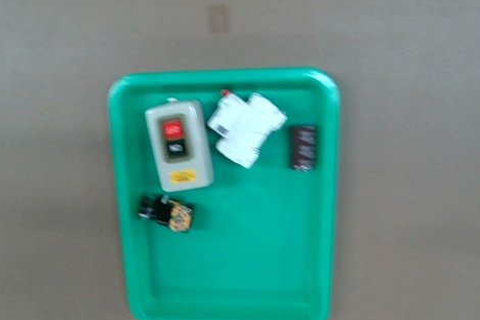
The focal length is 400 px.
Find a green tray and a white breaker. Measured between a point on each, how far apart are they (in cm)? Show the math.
Green tray: at (233, 279), depth ≈ 53.5 cm
White breaker: at (246, 125), depth ≈ 44.3 cm
Offset across the image ≈ 19.0 cm
Depth offset = 53.5 - 44.3 = 9.2 cm
Distance = sqrt(offset across the image^2 + depth offset^2) = sqrt(19.0^2 + 9.2^2) = 21.1 cm
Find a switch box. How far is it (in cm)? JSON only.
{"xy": [177, 145], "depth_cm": 44.2}
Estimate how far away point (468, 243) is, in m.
0.484
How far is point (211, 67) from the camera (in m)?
0.464
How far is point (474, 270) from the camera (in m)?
0.493
